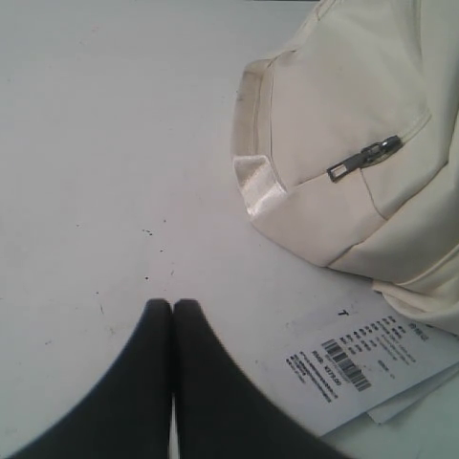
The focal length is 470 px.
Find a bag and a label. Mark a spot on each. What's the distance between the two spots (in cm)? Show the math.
Bag: pixel (353, 145), depth ≈ 19.5 cm
Label: pixel (349, 363), depth ≈ 18.1 cm
Difference across the image ≈ 8.5 cm
Depth difference = 19.5 − 18.1 = 1.4 cm
Straight-line distance = √(difference across the image² + depth difference²) = √(8.5² + 1.4²) = 8.6 cm
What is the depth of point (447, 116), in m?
0.152
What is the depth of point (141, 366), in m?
0.084
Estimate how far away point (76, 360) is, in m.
0.175
